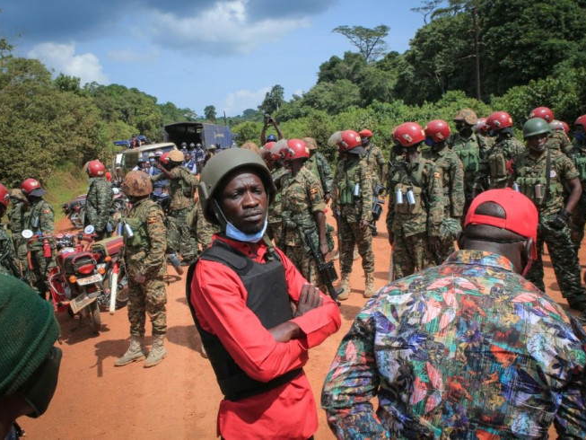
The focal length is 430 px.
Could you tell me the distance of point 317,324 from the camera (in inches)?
82.7

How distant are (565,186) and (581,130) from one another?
2.65 meters

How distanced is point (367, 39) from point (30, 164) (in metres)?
58.9

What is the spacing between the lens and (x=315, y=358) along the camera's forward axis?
518 centimetres

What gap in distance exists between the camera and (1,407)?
116 cm

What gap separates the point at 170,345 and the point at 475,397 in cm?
529

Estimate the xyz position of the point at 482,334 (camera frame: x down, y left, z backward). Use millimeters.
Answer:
(386, -639, -1446)

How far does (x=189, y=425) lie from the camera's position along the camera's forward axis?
425 centimetres

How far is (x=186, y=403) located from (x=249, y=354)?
3.27 metres

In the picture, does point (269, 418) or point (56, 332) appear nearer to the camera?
point (56, 332)

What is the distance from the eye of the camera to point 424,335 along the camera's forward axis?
4.94ft

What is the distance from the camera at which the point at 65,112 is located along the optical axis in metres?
28.0

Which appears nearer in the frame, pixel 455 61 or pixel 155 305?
pixel 155 305

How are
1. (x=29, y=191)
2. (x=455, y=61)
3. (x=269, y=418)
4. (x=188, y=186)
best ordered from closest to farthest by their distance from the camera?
(x=269, y=418), (x=29, y=191), (x=188, y=186), (x=455, y=61)

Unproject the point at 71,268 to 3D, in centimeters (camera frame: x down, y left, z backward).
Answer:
(69, 316, -619)

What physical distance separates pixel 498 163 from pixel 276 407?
644 centimetres

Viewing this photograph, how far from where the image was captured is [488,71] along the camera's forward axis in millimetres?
29610

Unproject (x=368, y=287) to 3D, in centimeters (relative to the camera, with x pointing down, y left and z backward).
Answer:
(110, -123, -699)

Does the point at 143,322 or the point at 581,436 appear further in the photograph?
the point at 143,322

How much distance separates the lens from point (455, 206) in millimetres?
5745

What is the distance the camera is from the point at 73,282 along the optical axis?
20.2ft

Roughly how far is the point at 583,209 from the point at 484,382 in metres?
6.42

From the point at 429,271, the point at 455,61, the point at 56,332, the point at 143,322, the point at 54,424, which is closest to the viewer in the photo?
the point at 56,332
